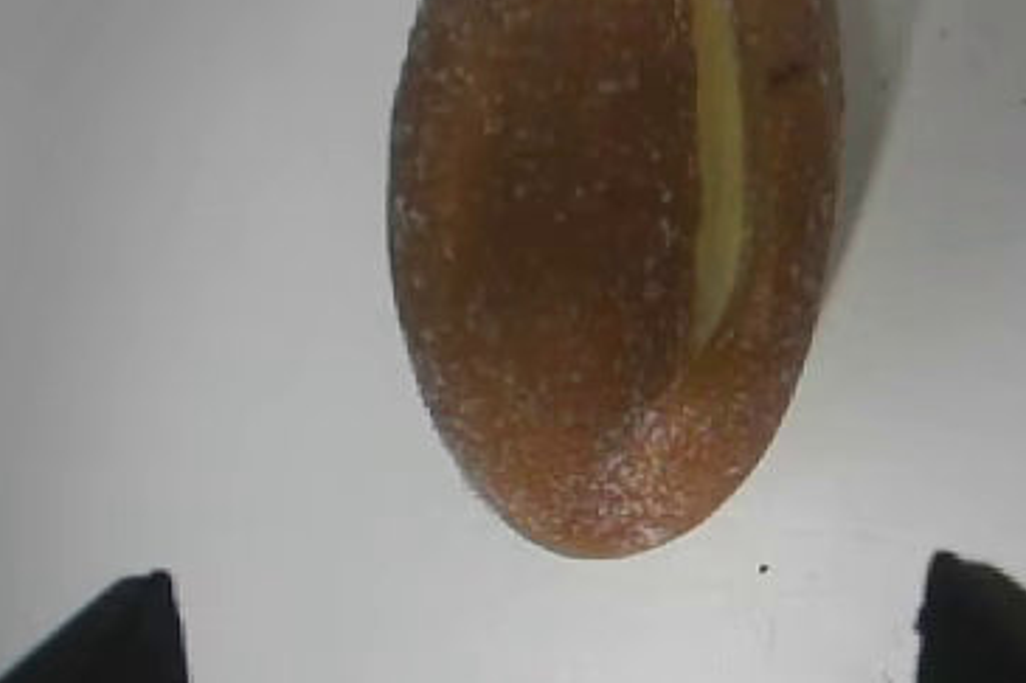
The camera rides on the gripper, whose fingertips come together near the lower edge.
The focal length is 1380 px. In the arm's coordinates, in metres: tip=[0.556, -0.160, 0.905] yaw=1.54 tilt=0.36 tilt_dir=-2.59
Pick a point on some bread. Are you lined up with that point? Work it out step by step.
Bread: at (617, 147)
Where the gripper would land: (640, 492)
Gap right in the image ~ -0.001 m
Gap up in the image ~ 0.047 m
Image right, in the arm's axes = (cos(yaw), sin(yaw)) = (cos(1.54), sin(1.54)) = (0.031, 1.000)
Image up, in the arm's axes = (-sin(yaw), cos(yaw)) = (-1.000, 0.031)
Move = gap right * image right + gap up * image up = -0.001 * (0.031, 1.000) + 0.047 * (-1.000, 0.031) = (-0.047, 0.000) m
Target = tip + move = (0.556, -0.160) + (-0.047, 0.000) = (0.509, -0.160) m
Distance to move = sqrt((-0.047)**2 + 0.000**2) = 0.047 m
Lined up (within 0.02 m)? 0.047 >= 0.02, so no
